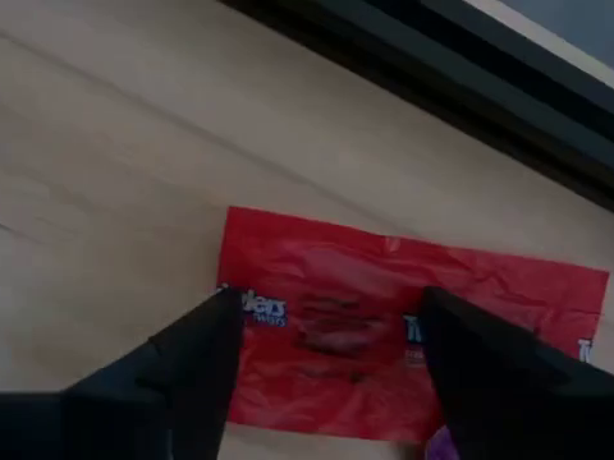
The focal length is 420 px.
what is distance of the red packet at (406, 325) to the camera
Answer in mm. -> 105 mm, roughly.
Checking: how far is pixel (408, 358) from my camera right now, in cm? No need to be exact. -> That's 11 cm.
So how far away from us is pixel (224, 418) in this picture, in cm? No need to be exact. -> Somewhere near 9 cm.
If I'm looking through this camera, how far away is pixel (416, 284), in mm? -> Depth: 104 mm.
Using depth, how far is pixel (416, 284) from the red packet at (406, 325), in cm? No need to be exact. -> Best guess: 1 cm.
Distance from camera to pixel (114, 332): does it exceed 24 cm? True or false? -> false
